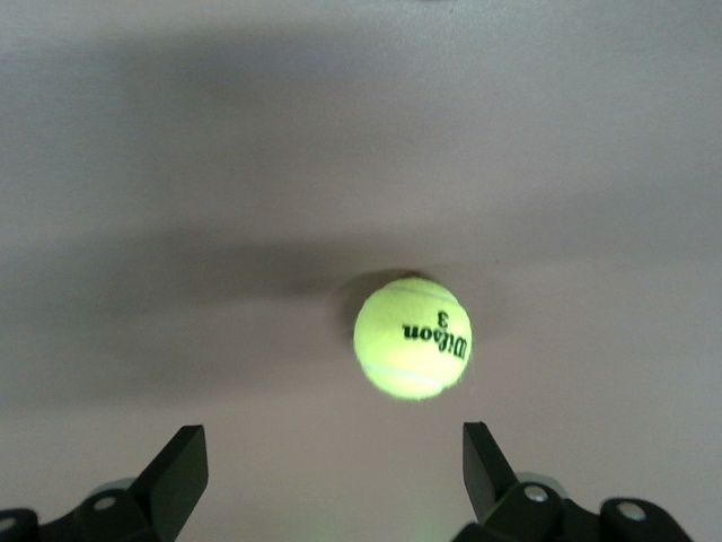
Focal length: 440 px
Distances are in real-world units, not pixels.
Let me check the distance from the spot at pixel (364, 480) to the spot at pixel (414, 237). 23.3 cm
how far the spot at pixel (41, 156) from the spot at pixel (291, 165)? 13.2 cm
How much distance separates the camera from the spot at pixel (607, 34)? 20.9 cm
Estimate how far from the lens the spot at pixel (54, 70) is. 20.9 cm
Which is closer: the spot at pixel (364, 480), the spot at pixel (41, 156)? the spot at pixel (41, 156)
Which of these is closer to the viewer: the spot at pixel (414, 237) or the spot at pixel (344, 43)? the spot at pixel (344, 43)
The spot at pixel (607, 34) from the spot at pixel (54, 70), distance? 26.8 cm
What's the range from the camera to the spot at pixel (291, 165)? 23.6 cm
